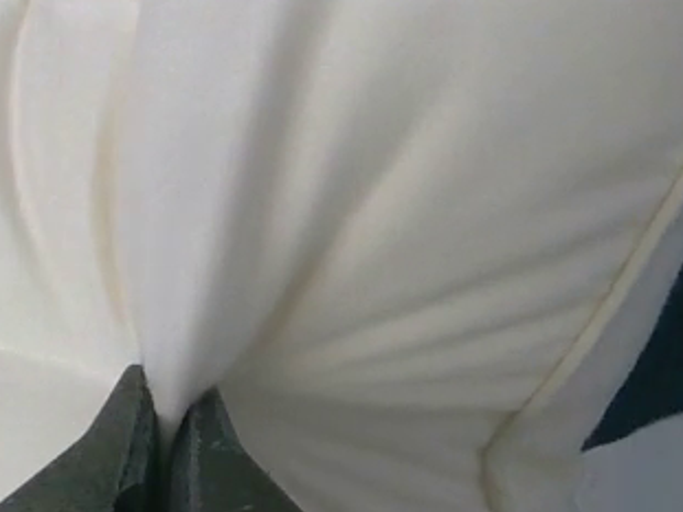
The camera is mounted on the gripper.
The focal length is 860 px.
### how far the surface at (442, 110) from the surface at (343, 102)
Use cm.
1.5

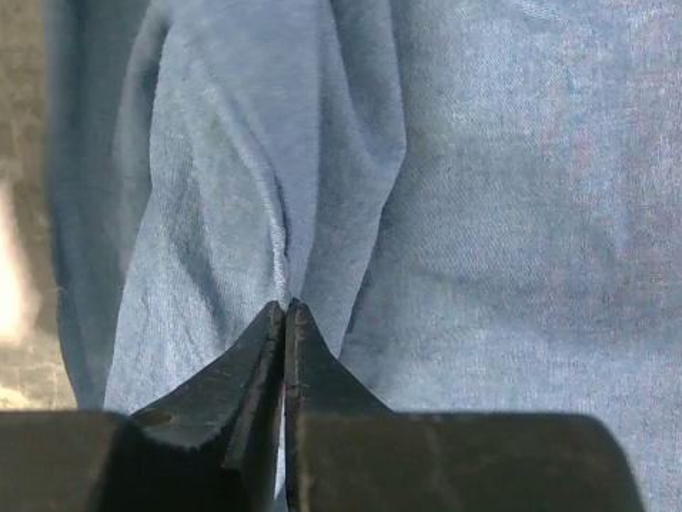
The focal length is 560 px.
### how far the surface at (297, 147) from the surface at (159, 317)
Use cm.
9.6

